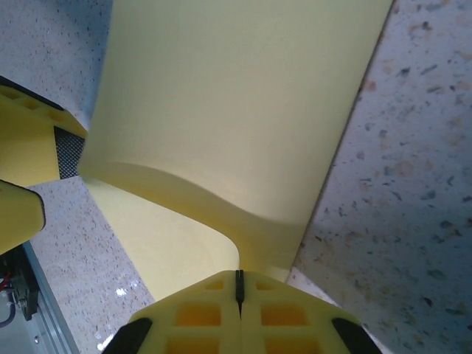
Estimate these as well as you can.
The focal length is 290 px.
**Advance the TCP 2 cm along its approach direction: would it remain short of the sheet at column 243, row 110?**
Yes.

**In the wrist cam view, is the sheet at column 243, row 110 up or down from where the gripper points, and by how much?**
Shift 4.9 cm up to line up.

